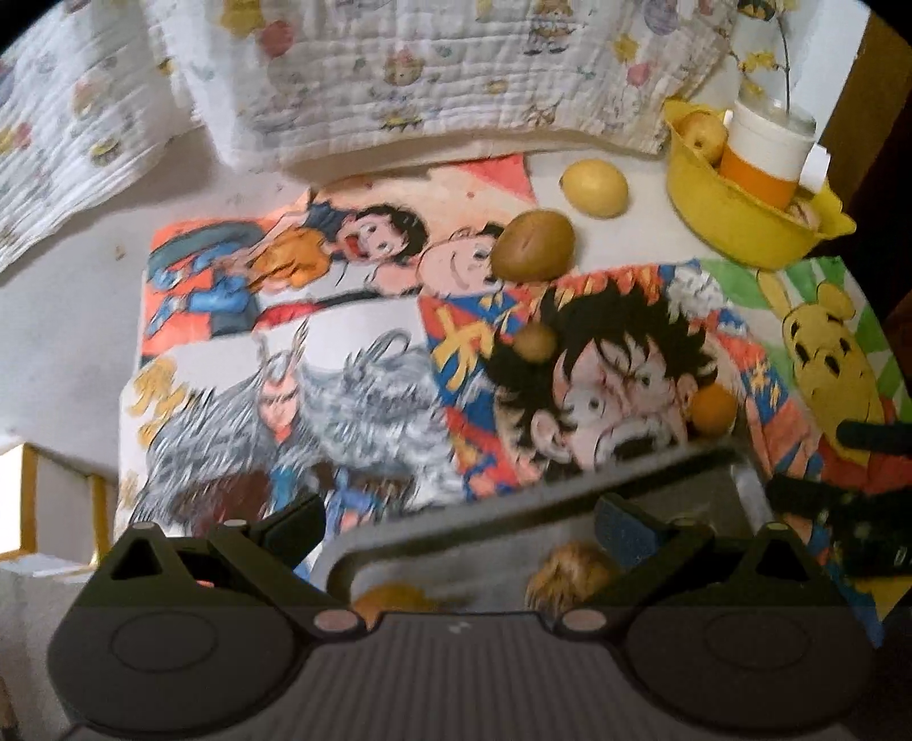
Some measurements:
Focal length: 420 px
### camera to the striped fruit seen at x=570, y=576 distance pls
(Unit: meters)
It's 0.189 meters away.

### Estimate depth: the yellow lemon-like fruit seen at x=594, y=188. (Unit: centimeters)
Approximately 33.1 centimeters.

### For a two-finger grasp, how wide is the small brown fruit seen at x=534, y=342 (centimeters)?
Around 2.8 centimeters across.

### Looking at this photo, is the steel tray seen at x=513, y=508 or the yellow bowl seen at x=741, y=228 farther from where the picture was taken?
The yellow bowl lies farther out.

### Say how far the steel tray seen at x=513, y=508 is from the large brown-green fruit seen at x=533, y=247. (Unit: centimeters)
Around 18.1 centimeters, point to point.

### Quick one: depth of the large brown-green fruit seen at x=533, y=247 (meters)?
I'd say 0.288 meters.

